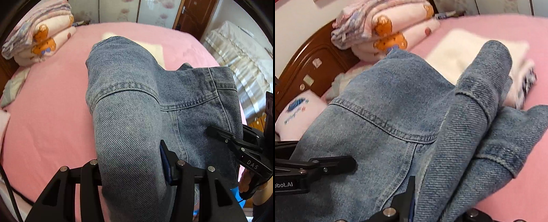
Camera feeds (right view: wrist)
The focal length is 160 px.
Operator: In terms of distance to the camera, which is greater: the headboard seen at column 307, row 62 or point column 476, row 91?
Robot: Farther: the headboard seen at column 307, row 62
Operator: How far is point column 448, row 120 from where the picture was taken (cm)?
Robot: About 7.9 cm.
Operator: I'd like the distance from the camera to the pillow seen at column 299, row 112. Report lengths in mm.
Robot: About 816 mm.
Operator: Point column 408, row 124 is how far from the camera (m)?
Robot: Roughly 0.186 m.
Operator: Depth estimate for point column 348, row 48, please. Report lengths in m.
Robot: Close to 1.273 m.
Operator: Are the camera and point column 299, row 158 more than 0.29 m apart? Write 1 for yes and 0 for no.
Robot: 0
